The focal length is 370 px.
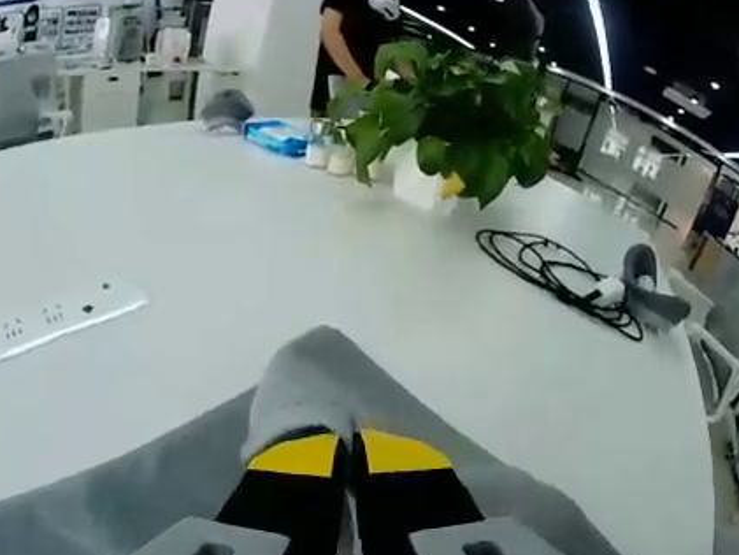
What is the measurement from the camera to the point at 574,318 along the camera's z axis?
1.482 feet

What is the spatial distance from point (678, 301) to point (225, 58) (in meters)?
3.50

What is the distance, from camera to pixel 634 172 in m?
4.53

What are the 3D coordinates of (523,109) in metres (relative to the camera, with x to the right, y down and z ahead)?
(0.236, -0.252, 0.488)

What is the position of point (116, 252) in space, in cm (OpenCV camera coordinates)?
(-26.1, -2.4, 32.0)

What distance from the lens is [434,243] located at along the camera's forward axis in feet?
1.75

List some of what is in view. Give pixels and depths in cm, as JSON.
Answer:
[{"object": "white bench", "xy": [165, 215], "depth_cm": 40.7}]

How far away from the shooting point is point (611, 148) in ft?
15.33

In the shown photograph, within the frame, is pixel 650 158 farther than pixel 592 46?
Yes

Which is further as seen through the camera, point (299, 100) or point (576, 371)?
point (299, 100)

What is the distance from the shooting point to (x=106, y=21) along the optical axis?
2.08m

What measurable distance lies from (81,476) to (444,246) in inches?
19.68

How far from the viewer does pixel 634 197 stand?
4.59m

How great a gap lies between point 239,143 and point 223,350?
60.2cm

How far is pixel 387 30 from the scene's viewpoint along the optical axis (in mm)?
1285

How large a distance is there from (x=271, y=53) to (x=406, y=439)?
3.17m

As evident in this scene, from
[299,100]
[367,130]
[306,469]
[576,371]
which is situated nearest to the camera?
[306,469]

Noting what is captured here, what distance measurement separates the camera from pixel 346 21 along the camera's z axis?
1.21 meters
